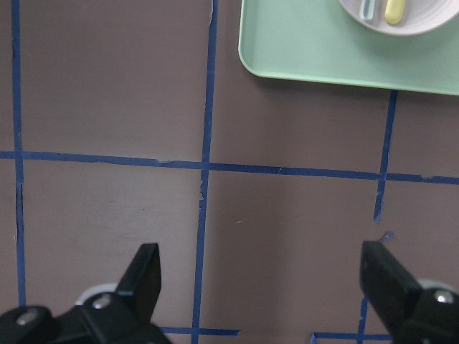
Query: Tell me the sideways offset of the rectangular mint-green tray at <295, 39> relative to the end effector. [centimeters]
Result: 5.7 cm right
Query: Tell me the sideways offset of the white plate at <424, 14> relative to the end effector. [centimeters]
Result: 21.7 cm right
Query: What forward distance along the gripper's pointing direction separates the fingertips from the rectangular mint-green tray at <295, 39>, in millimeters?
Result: 295 mm
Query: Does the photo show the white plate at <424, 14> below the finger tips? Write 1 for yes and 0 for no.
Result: 0
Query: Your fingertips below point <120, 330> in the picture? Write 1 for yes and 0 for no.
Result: 0
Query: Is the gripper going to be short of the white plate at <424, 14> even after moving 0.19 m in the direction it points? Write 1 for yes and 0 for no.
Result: 1
